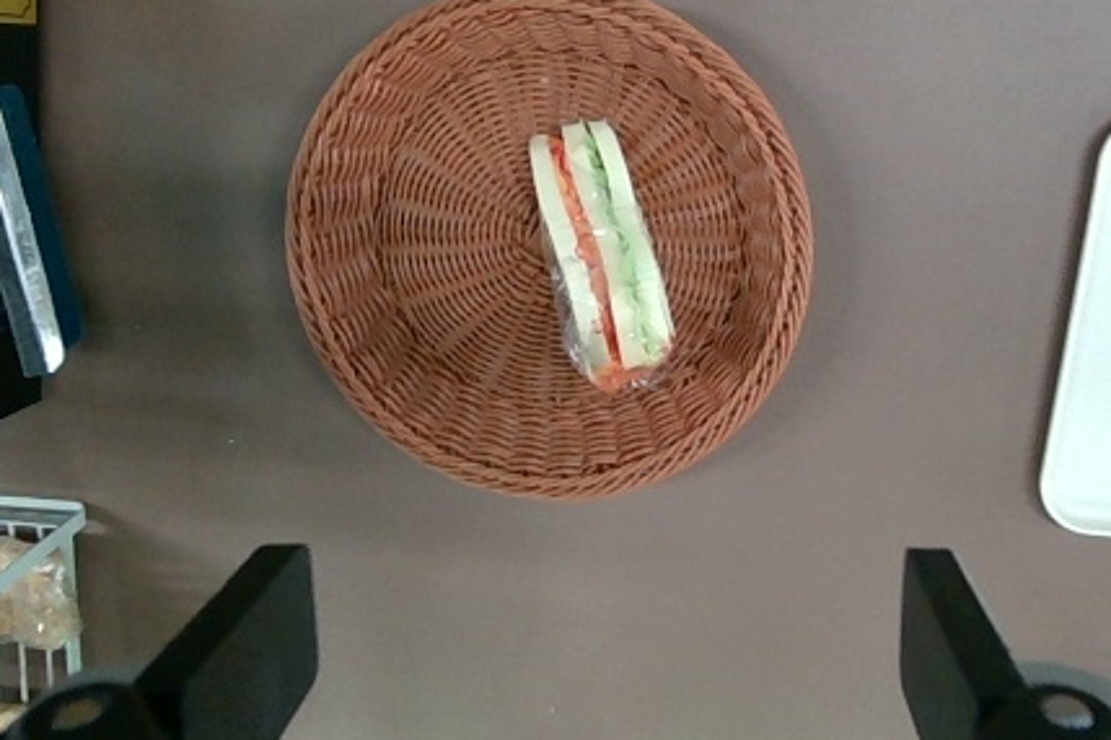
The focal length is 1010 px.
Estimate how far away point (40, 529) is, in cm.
64.2
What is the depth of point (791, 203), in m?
0.539
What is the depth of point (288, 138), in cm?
60.2
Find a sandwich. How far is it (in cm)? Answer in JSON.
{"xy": [602, 254], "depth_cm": 50.7}
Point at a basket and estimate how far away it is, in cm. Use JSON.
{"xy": [415, 228], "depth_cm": 60.0}
